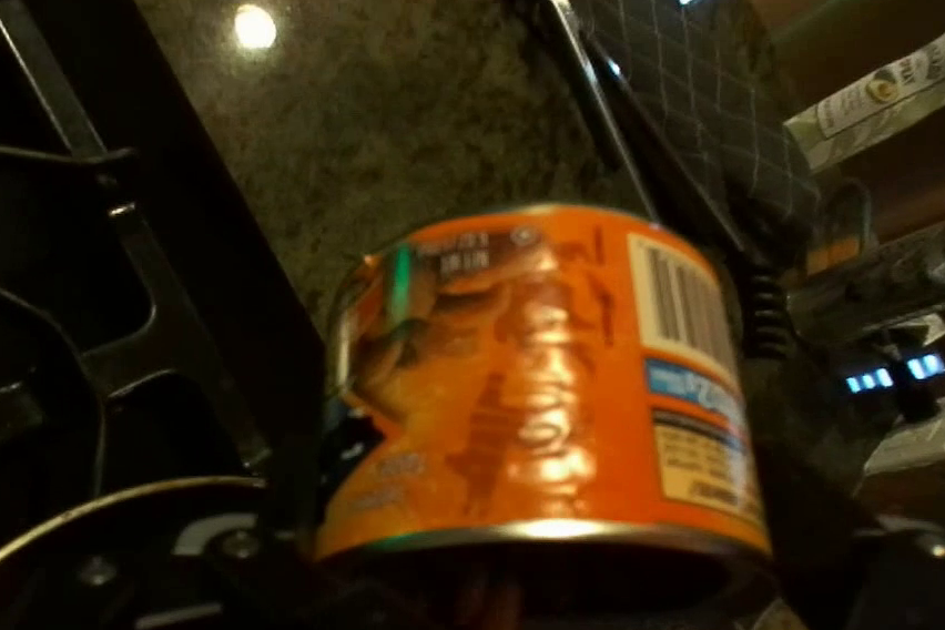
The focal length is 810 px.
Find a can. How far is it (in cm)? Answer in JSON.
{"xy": [535, 408], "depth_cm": 12.5}
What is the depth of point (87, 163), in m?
0.305
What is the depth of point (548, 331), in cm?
13.1
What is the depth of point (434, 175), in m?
0.460
